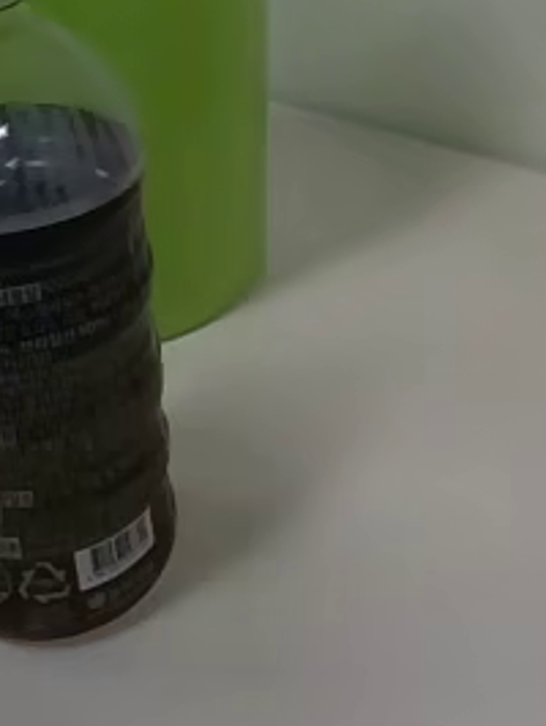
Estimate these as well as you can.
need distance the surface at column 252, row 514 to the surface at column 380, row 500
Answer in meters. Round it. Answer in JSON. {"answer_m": 0.04}
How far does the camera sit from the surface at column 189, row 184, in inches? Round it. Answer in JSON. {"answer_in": 14}
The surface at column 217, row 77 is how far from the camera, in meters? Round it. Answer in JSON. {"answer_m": 0.35}
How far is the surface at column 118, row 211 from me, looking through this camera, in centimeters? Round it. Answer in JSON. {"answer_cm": 22}
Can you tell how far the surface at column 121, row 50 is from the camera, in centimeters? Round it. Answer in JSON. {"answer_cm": 32}
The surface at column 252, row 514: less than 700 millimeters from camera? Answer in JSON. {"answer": true}
